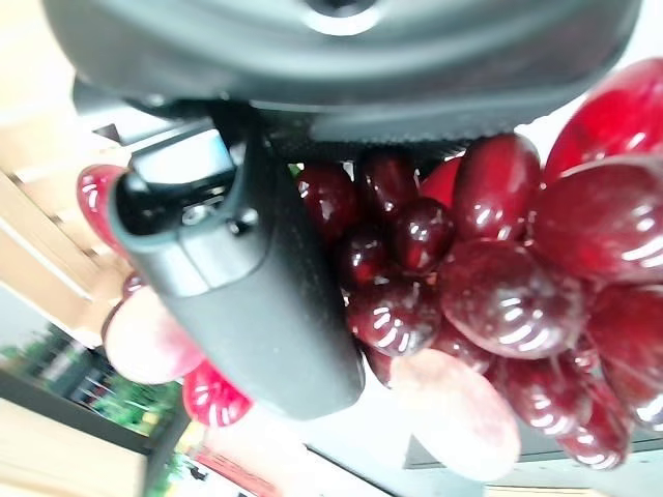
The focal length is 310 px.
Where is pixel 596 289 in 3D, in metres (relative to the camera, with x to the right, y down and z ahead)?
(0.056, 0.007, 0.065)

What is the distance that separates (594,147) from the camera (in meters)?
0.068

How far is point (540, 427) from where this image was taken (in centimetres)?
8.2

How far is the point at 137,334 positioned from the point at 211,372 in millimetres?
25

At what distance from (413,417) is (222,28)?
0.091 m

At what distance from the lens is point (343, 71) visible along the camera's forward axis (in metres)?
0.044

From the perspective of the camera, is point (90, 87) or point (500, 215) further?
point (500, 215)

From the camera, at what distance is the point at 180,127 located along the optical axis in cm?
5.2

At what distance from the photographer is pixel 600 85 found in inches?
2.71

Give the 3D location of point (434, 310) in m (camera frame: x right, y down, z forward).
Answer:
(0.026, 0.013, 0.077)

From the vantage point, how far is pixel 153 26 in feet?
0.128

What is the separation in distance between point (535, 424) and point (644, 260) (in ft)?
0.171

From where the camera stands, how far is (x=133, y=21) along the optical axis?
39mm

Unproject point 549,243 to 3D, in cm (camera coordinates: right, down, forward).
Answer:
(4.6, -0.3, 6.5)

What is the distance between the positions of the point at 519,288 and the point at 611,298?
0.070 ft

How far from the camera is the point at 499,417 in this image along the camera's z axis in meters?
0.078

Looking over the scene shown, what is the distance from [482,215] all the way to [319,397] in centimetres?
6.4

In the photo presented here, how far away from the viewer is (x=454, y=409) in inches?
3.05

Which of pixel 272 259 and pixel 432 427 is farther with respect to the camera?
pixel 432 427

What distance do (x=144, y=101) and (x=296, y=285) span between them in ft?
0.133
